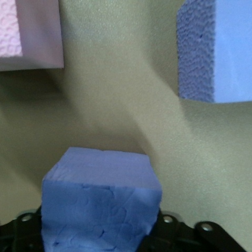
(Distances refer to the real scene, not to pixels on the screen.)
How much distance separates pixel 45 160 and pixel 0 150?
0.04 metres

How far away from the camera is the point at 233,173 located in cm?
16.5

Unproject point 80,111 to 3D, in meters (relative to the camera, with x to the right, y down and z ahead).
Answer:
(-0.035, -0.011, 0.154)

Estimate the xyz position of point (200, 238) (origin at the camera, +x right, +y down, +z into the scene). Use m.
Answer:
(0.037, 0.056, 0.102)

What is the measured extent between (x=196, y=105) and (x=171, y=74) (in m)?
0.03

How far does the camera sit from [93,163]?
0.13 m

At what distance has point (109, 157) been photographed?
14.4 cm

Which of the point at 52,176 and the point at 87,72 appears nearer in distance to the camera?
the point at 52,176

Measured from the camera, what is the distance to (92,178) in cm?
10.6

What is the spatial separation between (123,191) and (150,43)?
0.10 meters

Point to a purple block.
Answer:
(102, 199)

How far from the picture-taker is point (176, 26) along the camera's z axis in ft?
0.47

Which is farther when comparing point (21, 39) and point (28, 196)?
point (28, 196)

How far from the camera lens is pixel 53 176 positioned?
0.337 feet

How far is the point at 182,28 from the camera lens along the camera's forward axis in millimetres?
131

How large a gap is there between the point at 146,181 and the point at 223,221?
106 mm

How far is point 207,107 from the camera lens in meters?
0.15
